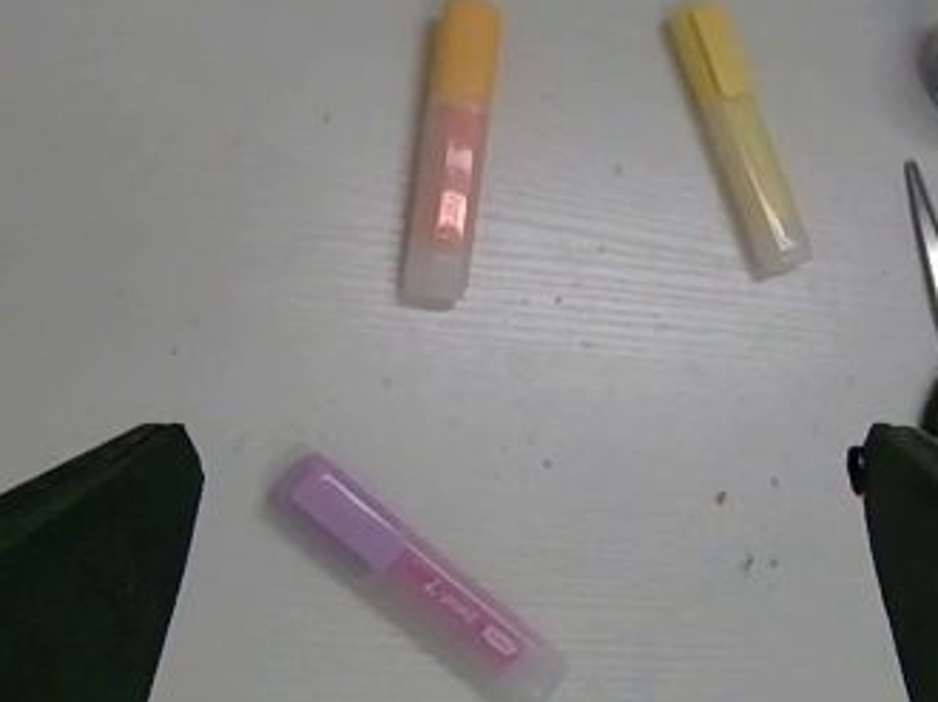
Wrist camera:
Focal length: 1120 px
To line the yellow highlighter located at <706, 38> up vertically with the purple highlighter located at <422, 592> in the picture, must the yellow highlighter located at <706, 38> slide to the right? No
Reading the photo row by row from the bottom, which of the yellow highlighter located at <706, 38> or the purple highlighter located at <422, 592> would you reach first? The purple highlighter
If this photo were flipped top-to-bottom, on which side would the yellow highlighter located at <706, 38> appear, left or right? Right
